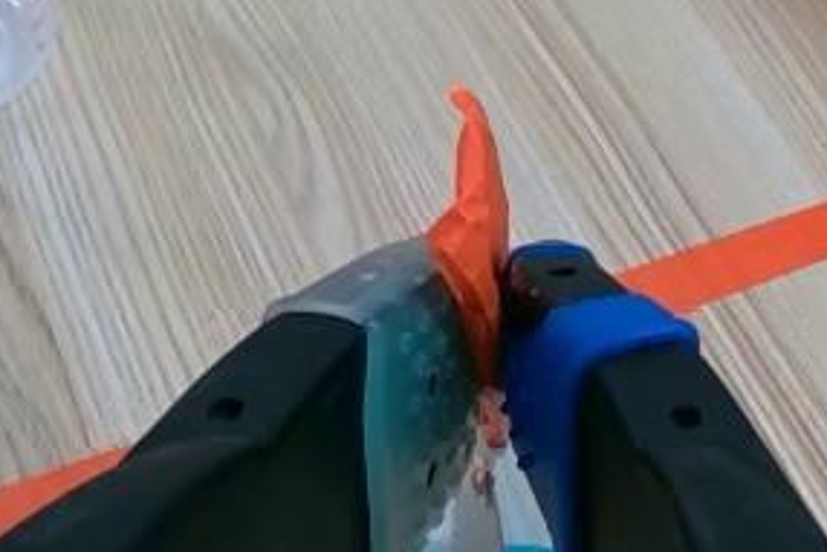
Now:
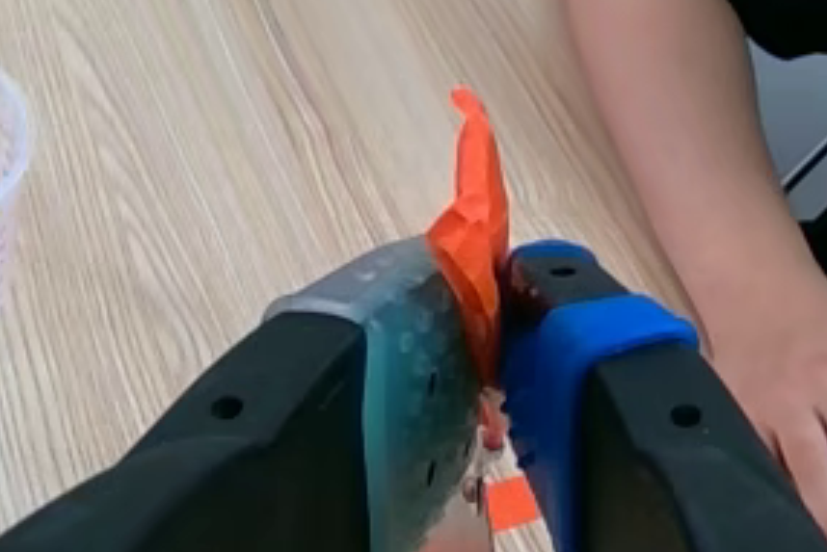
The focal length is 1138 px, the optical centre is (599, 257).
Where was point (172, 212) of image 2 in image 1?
out of view
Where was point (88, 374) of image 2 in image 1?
[164, 140]
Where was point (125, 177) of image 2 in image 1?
out of view
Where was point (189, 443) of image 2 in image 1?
on the gripper
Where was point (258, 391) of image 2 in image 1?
on the gripper
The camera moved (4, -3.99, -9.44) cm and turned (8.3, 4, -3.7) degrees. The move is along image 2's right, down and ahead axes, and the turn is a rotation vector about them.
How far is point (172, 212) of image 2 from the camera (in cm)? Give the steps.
In image 1: out of view, so can't triangulate
Estimated depth ≈ 48.4 cm
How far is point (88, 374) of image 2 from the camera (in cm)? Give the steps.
In image 1: (164, 140)
Lens distortion: small
Corrected for the turn = (164, 140) rotated by (-8.3, -4, 3.7) degrees = (77, 273)
Parallax in y = 273 − 374 = -101 px
Pixels from centre = 273 − 257 = 16 px
Depth = (focal length × move down − pixels from centre × move ahead) ÷ parallax = (1138 × (-3.99) − 16 × (-9.44)) ÷ (-101) = (-4540.62 − (-151.04)) ÷ (-101) = -4389.58 ÷ (-101) = 43.5 cm
